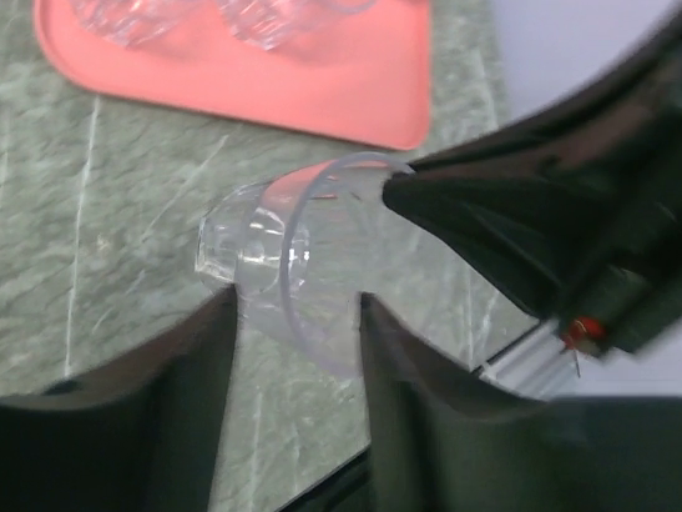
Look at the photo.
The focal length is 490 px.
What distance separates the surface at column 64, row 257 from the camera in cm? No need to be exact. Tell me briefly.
Approximately 27 centimetres.
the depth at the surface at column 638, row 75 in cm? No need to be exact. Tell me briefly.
Somewhere near 13 centimetres.
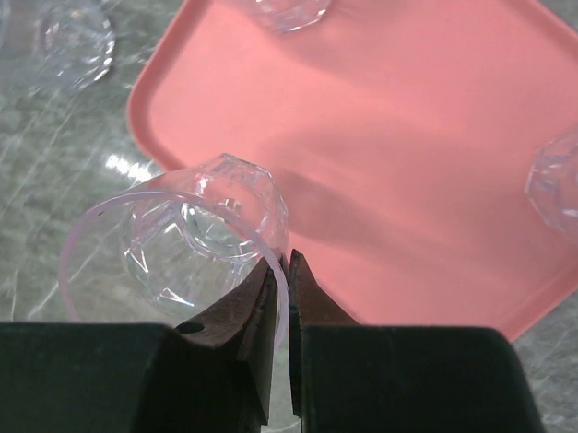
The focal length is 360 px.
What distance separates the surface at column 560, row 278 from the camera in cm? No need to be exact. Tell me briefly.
Approximately 23 centimetres.
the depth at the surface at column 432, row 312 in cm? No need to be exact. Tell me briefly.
Somewhere near 25 centimetres.
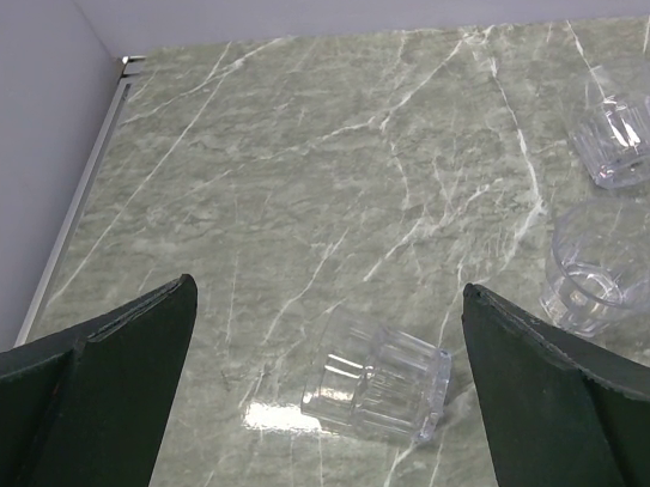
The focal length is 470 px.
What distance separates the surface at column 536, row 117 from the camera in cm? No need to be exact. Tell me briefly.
Approximately 47 centimetres.
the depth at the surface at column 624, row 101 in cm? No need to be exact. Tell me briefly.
Somewhere near 39 centimetres.
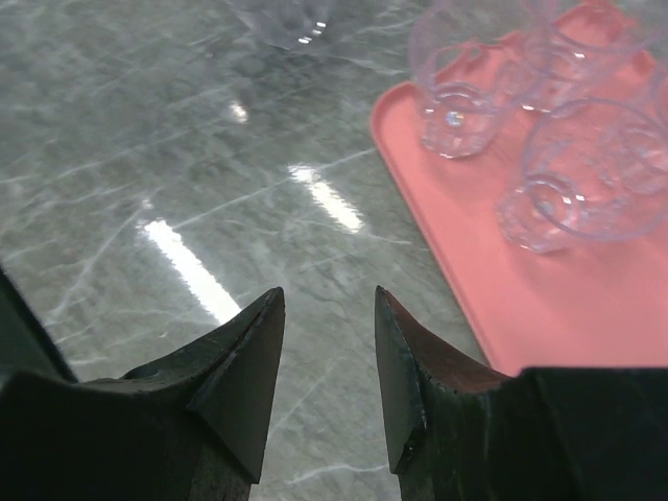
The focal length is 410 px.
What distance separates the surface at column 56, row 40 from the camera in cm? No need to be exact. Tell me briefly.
Approximately 39 centimetres.
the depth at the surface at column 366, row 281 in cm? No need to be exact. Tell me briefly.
Somewhere near 32 centimetres.
